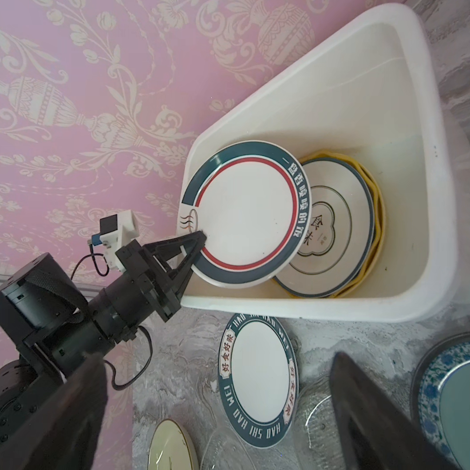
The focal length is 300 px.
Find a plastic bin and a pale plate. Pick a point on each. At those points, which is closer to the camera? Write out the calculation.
Plastic bin: pixel (353, 101), depth ≈ 32.3 cm
Pale plate: pixel (247, 193), depth ≈ 39.1 cm
Depths: 32.3 < 39.1
Closer: plastic bin
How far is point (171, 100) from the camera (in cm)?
50.5
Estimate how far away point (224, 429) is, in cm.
51.4
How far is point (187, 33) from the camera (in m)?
0.427
